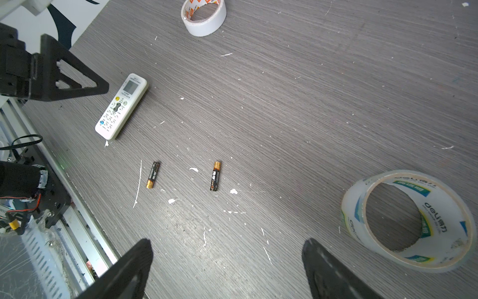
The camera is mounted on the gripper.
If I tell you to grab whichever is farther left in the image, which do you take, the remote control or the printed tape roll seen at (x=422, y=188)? The remote control
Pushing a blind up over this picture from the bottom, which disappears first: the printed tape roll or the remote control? The printed tape roll
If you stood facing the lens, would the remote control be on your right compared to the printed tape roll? Yes
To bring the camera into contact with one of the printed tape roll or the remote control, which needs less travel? The printed tape roll
